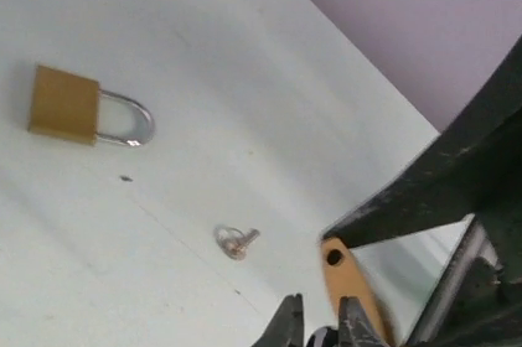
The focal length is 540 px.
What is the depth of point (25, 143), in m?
0.42
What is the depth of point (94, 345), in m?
0.38
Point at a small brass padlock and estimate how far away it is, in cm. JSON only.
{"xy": [65, 102], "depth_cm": 43.4}
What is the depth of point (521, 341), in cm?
17.6
